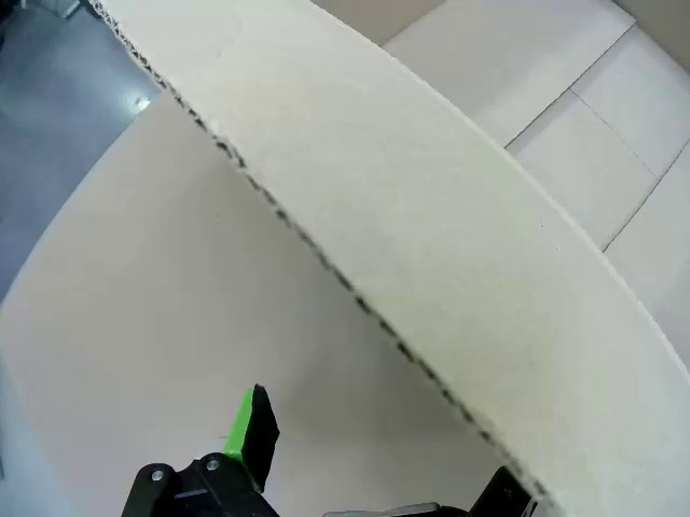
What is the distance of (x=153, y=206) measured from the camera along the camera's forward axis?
0.29m

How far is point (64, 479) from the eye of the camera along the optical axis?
288 mm

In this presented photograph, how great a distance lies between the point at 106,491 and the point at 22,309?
216mm

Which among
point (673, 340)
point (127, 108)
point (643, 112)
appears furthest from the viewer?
point (127, 108)

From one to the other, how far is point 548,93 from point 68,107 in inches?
86.88

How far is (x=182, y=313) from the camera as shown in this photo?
0.903 feet

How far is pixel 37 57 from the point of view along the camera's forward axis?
1.79 meters

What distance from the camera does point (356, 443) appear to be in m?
0.24

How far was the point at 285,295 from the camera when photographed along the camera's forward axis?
26.0 centimetres

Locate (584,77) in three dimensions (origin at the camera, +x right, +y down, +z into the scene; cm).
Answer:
(18.4, -14.2, 23.3)

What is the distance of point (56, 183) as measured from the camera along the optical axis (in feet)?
4.94

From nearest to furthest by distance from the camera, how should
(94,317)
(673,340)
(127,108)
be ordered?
(673,340)
(94,317)
(127,108)

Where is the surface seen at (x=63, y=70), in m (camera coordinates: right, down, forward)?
(-1.649, -1.138, 1.661)

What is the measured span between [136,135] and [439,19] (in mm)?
281

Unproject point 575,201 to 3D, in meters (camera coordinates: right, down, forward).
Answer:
(0.154, -0.041, 0.226)

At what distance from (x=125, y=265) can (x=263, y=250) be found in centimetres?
13.1

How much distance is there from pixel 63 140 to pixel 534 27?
208.2 centimetres

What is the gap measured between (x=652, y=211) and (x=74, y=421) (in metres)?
0.52

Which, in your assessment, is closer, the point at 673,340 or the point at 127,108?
the point at 673,340

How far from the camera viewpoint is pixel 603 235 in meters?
0.22

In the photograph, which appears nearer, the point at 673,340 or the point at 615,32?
the point at 673,340

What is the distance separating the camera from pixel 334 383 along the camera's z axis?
0.805 feet
